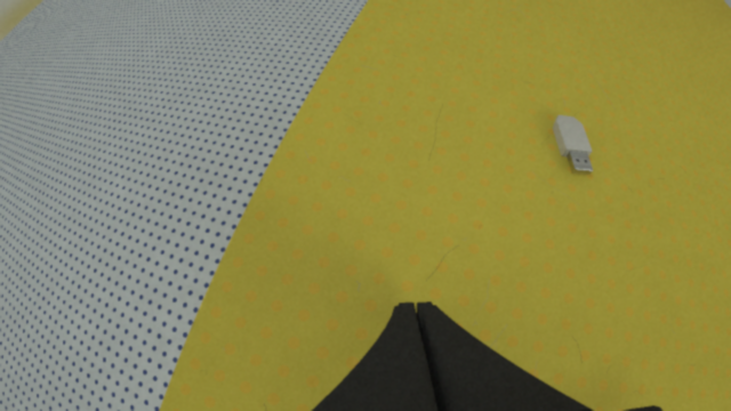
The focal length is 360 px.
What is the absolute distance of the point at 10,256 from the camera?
974 mm

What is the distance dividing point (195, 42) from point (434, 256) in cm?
185.4

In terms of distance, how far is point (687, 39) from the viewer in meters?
0.27

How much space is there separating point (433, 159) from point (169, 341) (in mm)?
994

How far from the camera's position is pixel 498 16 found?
0.24 metres

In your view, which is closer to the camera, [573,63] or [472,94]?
[472,94]

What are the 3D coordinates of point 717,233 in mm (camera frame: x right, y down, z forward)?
(221, 18, 149)

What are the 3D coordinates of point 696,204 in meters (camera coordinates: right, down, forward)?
(0.207, 0.000, 0.159)

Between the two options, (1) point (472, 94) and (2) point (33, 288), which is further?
(2) point (33, 288)

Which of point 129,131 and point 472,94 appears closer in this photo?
point 472,94

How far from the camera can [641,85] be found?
21.2 cm

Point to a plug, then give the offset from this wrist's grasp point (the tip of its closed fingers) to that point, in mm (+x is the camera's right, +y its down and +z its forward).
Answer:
[573,144], offset (94, -74, 41)

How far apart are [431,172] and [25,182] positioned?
74.92 inches

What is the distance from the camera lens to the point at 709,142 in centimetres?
18.6

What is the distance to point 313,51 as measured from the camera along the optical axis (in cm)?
145.5

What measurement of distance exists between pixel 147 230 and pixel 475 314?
3.877ft

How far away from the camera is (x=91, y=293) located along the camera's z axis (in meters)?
0.92

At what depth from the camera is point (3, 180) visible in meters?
1.17
